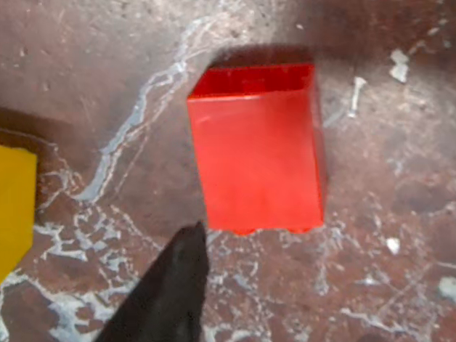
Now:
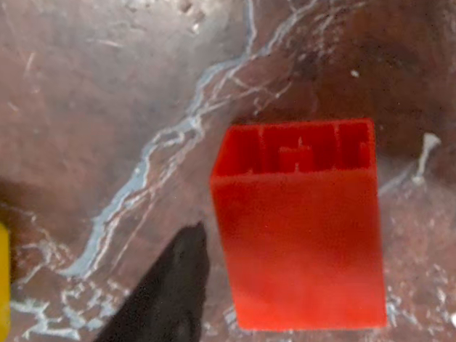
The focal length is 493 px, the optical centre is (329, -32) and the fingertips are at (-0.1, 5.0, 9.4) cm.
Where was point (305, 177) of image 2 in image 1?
[259, 97]
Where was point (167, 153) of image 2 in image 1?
[159, 92]
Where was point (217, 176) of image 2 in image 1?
[192, 97]
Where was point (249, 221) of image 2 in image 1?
[216, 135]
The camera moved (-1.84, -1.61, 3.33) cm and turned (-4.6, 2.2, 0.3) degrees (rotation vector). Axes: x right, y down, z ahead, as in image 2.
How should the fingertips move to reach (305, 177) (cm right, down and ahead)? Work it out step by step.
In image 1: (259, 97)
Lens distortion: small
Corrected for the turn = (259, 97) rotated by (4.6, -2.2, -0.3) degrees = (242, 57)
Disparity in y = 57 - 177 = -120 px
Pixels from centre = 57 - (-32) = 89 px
Depth = (focal length * move down - pixels from centre * move ahead) / disparity = (493 * (-1.61) - 89 * 3.33) / (-120) = (-793.73 - 296.37) / (-120) = -1090.1 / (-120) = 9.1 cm
Right of the camera ~ -0.4 cm
Down from the camera ~ 3.6 cm
From the fingertips = (right, down, depth) - fingertips = (-0.4, 3.6, 9.1) - (-0.1, 5.0, 9.4) = (-0.3, -1.4, -0.3) cm
If I closed now, would that point be between the fingertips? maybe
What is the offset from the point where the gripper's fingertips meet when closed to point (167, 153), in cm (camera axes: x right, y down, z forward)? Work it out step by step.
In image 1: (159, 92)
Lens distortion: small
Corrected for the turn = (159, 92) rotated by (4.6, -2.2, -0.3) degrees = (141, 53)
Disparity in y = 53 - 153 = -100 px
Pixels from centre = 53 - (-32) = 85 px
Depth = (focal length * move down - pixels from centre * move ahead) / disparity = (493 * (-1.61) - 85 * 3.33) / (-100) = (-793.73 - 283.05) / (-100) = -1076.78 / (-100) = 10.8 cm
Right of the camera ~ -3.5 cm
Down from the camera ~ 3.8 cm
From the fingertips = (right, down, depth) - fingertips = (-3.5, 3.8, 10.8) - (-0.1, 5.0, 9.4) = (-3.4, -1.2, 1.4) cm
If I closed now, would that point be between the fingertips? no
